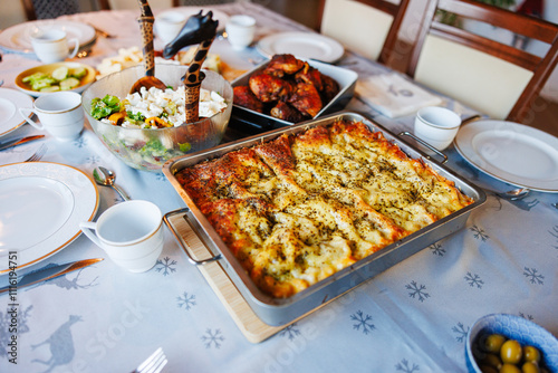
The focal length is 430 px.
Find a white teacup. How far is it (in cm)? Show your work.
Position in the image: (128, 235)
Opposite edges: (82, 222), (163, 244)
Apparent size = sqrt((163 - 82)^2 + (244 - 222)^2) = 84 px
Real size ≈ 11.6 cm
Distance from the camera = focal length * real size / apparent size = 430 * 11.6 / 84 = 59.4 cm
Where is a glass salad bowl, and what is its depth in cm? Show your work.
Position in the image: (157, 139)
Opposite edges: (88, 120), (229, 118)
Apparent size = sqrt((229 - 88)^2 + (120 - 118)^2) = 141 px
Real size ≈ 23.7 cm
Distance from the camera = focal length * real size / apparent size = 430 * 23.7 / 141 = 72.3 cm
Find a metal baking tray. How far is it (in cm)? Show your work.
Position in the image: (342, 277)
Opposite edges: (185, 250), (484, 199)
Apparent size = sqrt((484 - 185)^2 + (250 - 199)^2) = 303 px
Real size ≈ 39.5 cm
Distance from the camera = focal length * real size / apparent size = 430 * 39.5 / 303 = 56.1 cm
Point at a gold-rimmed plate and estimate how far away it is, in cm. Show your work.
Position in the image: (49, 70)
Opposite edges: (16, 82), (96, 73)
Apparent size = sqrt((96 - 16)^2 + (82 - 73)^2) = 81 px
Real size ≈ 17.5 cm
Distance from the camera = focal length * real size / apparent size = 430 * 17.5 / 81 = 92.9 cm
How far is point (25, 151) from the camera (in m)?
0.781
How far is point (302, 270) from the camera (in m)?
0.568
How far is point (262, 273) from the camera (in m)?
0.559
